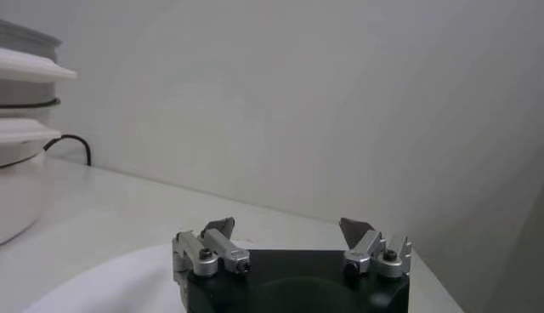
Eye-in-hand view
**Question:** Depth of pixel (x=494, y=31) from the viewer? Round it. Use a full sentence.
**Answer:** Looking through the camera, pixel (x=494, y=31) is about 44 cm away.

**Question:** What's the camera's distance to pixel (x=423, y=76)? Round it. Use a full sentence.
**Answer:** Judging by eye, pixel (x=423, y=76) is 47 cm from the camera.

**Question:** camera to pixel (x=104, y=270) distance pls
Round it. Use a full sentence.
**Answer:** Pixel (x=104, y=270) sits 25 cm from the camera.

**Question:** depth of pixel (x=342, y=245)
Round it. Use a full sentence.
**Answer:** Pixel (x=342, y=245) has a depth from the camera of 45 cm.

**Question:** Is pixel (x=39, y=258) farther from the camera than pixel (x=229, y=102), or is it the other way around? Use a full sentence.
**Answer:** Of the pair pixel (x=39, y=258) and pixel (x=229, y=102), the one farther out is pixel (x=229, y=102).

